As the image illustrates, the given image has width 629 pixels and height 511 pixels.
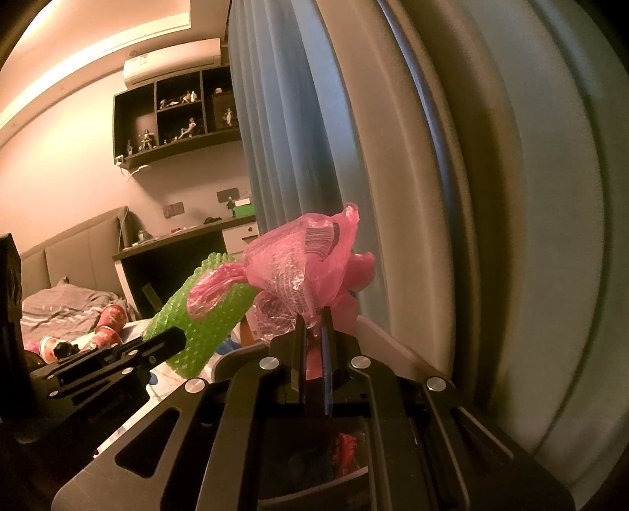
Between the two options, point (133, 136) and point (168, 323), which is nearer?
point (168, 323)

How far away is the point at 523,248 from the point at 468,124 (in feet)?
0.545

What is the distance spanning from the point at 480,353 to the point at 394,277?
0.633ft

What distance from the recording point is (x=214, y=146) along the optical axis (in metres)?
1.633

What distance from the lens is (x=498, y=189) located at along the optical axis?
227 millimetres

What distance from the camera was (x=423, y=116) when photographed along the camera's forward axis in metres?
0.202

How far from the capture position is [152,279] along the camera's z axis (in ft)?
4.641

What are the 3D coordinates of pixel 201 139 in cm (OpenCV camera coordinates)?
(-78.2, -81.7, 141.0)

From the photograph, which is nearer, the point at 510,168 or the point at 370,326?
the point at 510,168

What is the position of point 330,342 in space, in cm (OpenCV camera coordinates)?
(0.7, 3.4, 9.3)

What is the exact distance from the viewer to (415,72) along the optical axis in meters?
0.192

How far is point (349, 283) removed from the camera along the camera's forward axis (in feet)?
0.469

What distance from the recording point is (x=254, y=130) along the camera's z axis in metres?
0.884

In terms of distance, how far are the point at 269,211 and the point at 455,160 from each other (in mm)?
838

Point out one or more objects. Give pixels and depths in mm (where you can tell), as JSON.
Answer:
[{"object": "crumpled pink plastic bag", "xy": [303, 263], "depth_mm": 120}, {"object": "padded headboard", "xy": [75, 244]}]

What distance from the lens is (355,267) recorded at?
14.6 centimetres

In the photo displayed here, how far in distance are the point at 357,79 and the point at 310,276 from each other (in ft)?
1.194

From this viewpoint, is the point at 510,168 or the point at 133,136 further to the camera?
the point at 133,136
